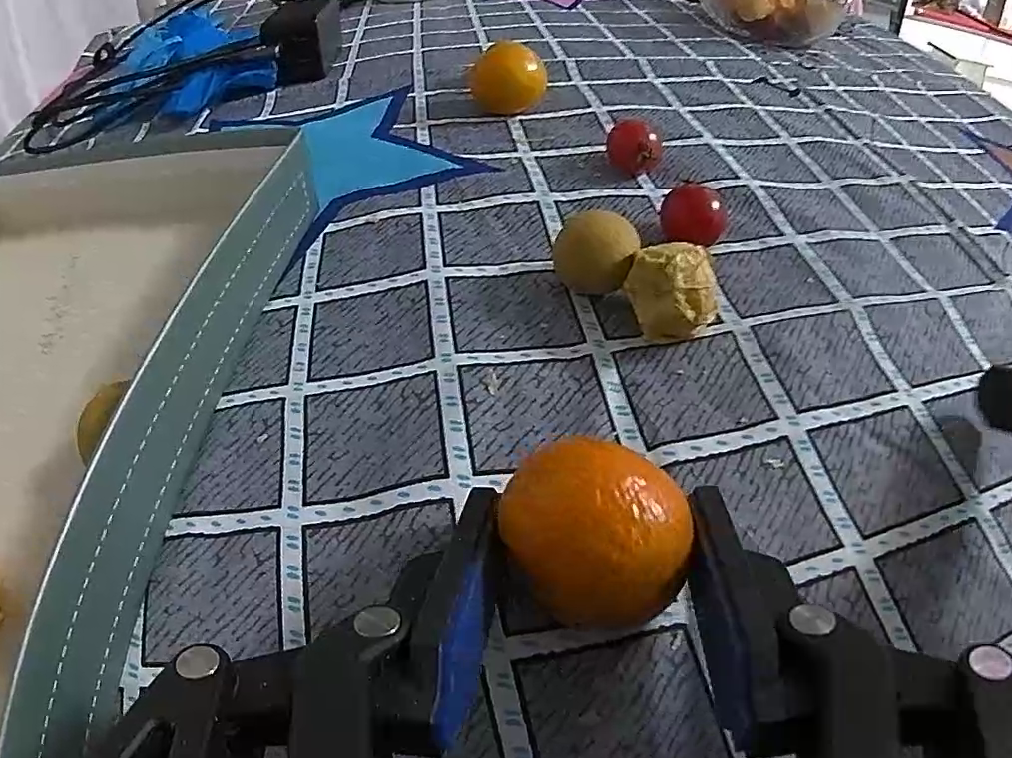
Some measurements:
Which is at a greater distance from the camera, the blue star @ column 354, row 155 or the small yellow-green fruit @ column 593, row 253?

The blue star is further.

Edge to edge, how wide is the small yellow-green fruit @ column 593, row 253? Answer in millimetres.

Probably around 23 millimetres.

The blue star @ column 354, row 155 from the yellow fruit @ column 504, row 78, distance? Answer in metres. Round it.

Roughly 0.08 metres.

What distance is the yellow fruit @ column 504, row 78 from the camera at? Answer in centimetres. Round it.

Around 26 centimetres.

